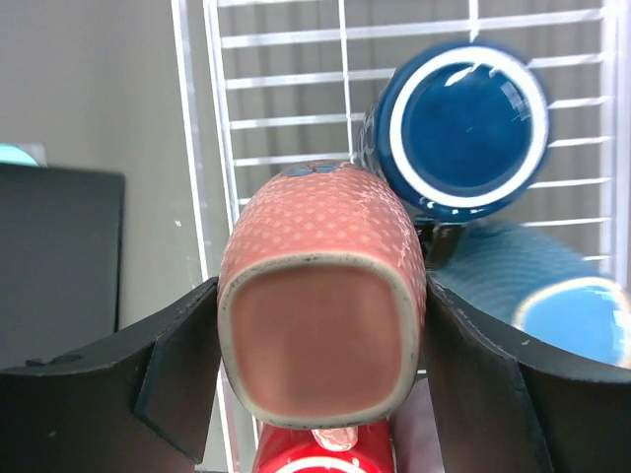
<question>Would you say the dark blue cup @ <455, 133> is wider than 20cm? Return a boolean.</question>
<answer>False</answer>
